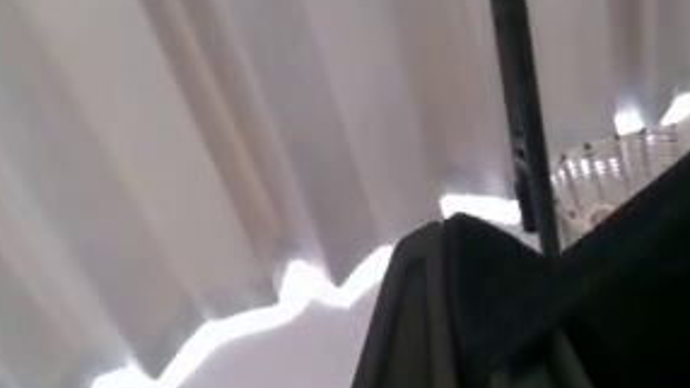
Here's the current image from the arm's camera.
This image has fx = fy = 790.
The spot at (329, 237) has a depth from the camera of 126.7cm.
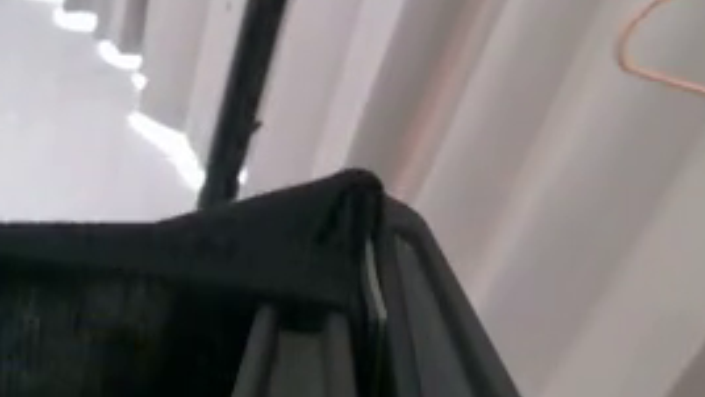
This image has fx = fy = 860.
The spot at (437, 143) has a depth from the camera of 125.8cm.
